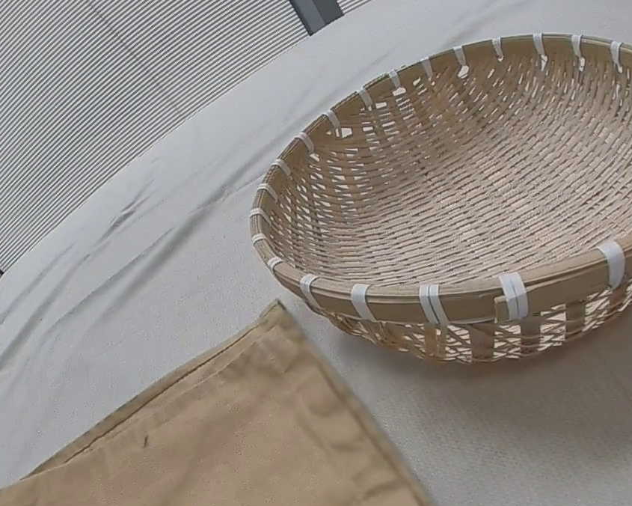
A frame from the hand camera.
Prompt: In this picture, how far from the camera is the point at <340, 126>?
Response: Roughly 33.0 cm from the viewpoint.

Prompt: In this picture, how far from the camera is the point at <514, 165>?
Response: Roughly 29.3 cm from the viewpoint.

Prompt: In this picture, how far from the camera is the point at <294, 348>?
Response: Roughly 25.9 cm from the viewpoint.

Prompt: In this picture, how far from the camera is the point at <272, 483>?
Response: Roughly 19.0 cm from the viewpoint.

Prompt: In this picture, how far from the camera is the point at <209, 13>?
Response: Roughly 107.2 cm from the viewpoint.

